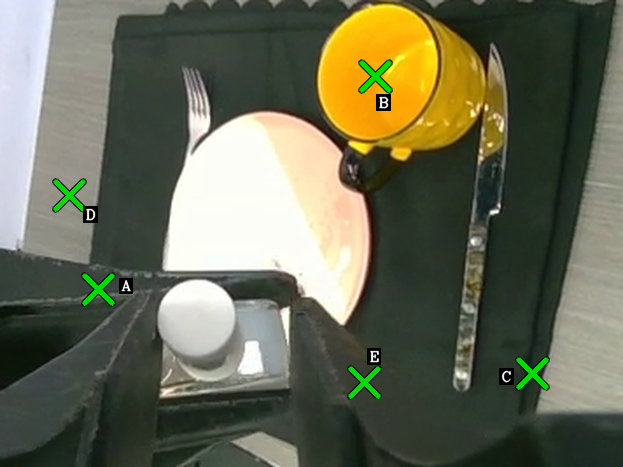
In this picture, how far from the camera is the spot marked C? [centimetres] 46.3
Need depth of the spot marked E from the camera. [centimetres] 9.6
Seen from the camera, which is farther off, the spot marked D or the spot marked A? spot marked D
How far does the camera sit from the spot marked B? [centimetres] 50.0
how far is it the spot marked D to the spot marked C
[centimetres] 52.1
